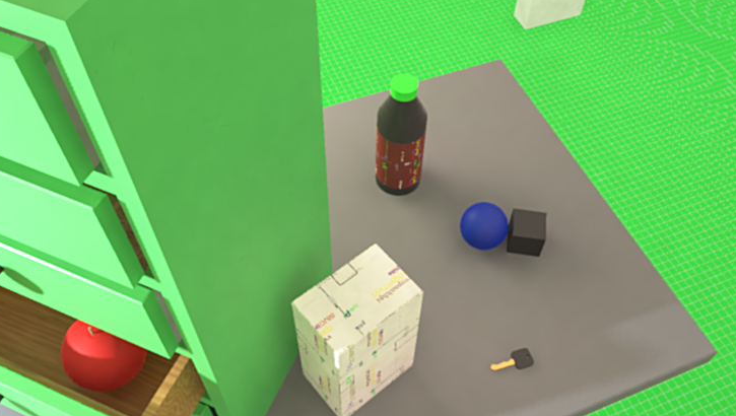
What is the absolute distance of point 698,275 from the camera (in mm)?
1807

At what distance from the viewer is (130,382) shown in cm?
61.9

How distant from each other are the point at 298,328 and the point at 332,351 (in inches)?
2.51

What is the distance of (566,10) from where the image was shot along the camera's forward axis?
2366mm

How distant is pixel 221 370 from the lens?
563mm

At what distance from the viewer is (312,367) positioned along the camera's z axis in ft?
2.29

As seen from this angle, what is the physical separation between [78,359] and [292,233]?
0.20m

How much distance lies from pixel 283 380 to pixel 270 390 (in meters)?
0.04

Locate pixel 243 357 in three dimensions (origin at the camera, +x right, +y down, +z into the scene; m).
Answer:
(-0.106, 0.127, 0.601)

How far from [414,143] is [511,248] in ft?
0.56

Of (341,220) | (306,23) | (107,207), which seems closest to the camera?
(107,207)

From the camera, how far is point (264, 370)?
0.67 meters

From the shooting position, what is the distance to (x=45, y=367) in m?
0.63

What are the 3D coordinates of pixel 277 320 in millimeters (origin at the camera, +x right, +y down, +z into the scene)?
(-83, 104, 656)

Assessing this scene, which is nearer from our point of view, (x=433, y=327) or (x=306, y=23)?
(x=306, y=23)

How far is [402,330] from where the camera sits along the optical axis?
66.1 cm
